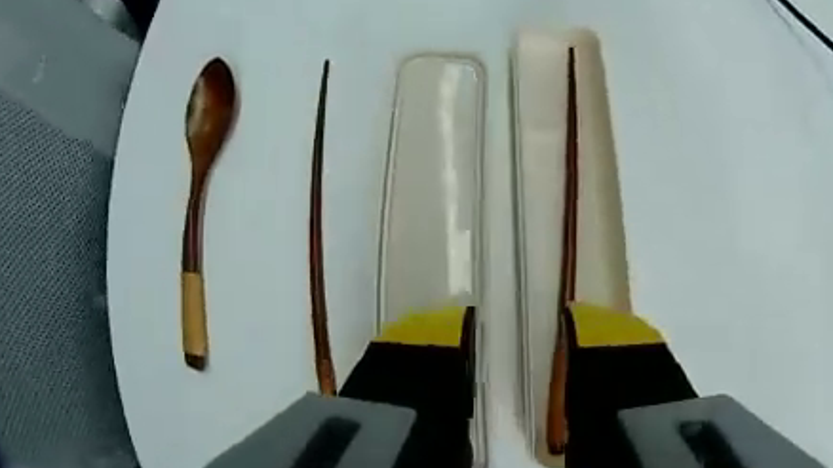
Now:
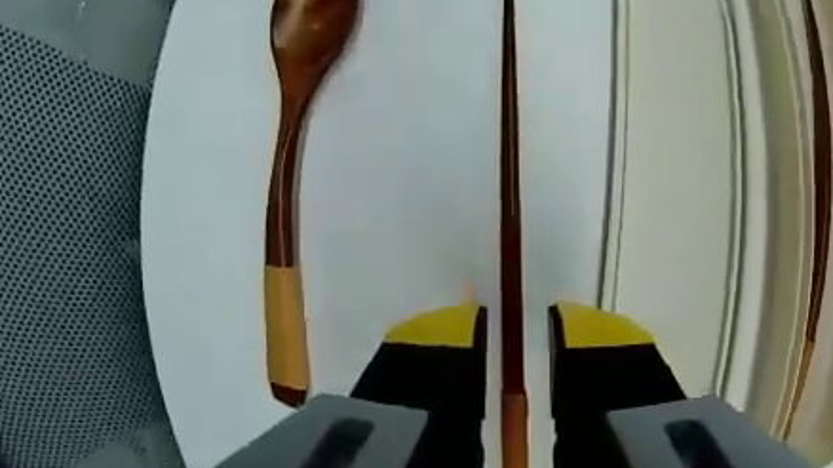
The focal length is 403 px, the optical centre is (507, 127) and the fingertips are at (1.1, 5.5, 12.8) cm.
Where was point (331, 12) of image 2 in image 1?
[217, 115]
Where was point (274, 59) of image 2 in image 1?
[187, 143]
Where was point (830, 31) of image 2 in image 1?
[583, 89]
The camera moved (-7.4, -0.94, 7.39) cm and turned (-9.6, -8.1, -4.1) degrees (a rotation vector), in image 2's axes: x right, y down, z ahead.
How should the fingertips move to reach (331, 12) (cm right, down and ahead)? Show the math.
Same point in image 1: (217, 115)
Lens distortion: too large to triangulate
Depth by eye: about 13.5 cm
Right of the camera: about -6.5 cm
Down from the camera: about -4.3 cm
From the fingertips = (right, down, depth) - fingertips = (-6.5, -4.3, 13.5) - (1.1, 5.5, 12.8) = (-7.6, -9.8, 0.7) cm
Between the fingers? no
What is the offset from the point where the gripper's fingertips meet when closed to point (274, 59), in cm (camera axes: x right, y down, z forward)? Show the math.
Same point in image 1: (187, 143)
Lens distortion: too large to triangulate
Depth by eye: about 13.3 cm
Right of the camera: about -8.8 cm
Down from the camera: about -2.6 cm
From the fingertips = (right, down, depth) - fingertips = (-8.8, -2.6, 13.3) - (1.1, 5.5, 12.8) = (-9.9, -8.1, 0.5) cm
Between the fingers? no
